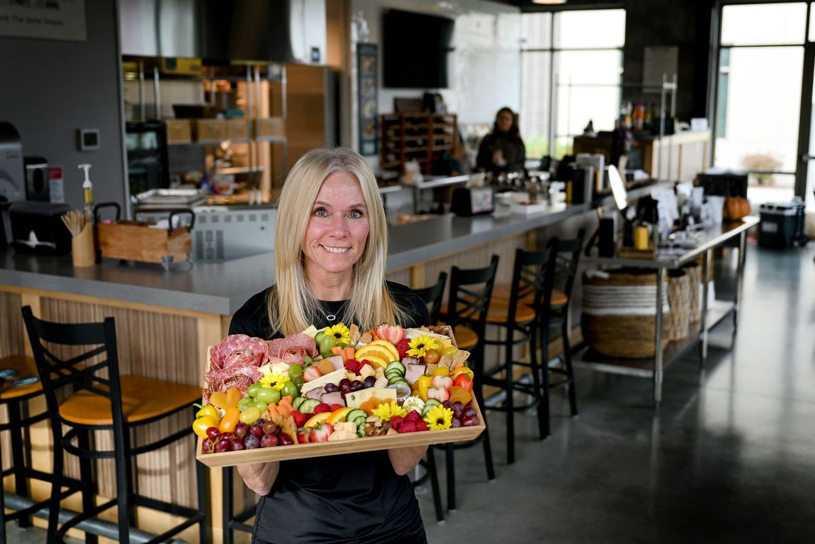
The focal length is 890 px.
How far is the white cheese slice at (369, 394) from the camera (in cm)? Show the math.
Edge pixels: (345, 400), (396, 391)
Actual span ≈ 10.3 cm
Span in the image = √((396 − 345)² + (400 − 391)²) = 52 px
Distance from the camera = focal length × actual span ÷ span in the image = 890 × 10.3 ÷ 52 = 176.3 cm
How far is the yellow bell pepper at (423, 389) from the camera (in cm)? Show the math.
Edge pixels: (424, 374), (424, 400)
Actual span ≈ 5.2 cm
Span in the image = 400 − 374 = 26 px
Distance from the camera = focal length × actual span ÷ span in the image = 890 × 5.2 ÷ 26 = 178.0 cm
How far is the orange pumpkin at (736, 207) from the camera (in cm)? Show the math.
Edge pixels: (723, 209), (750, 209)
Actual span ≈ 21.7 cm
Span in the image = 750 − 723 = 27 px
Distance from the camera = focal length × actual span ÷ span in the image = 890 × 21.7 ÷ 27 = 715.3 cm
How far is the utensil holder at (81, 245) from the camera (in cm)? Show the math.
Edge pixels: (86, 223), (89, 267)
Actual span ≈ 18.2 cm
Span in the image = √((89 − 86)² + (267 − 223)²) = 44 px
Distance from the camera = focal length × actual span ÷ span in the image = 890 × 18.2 ÷ 44 = 368.1 cm
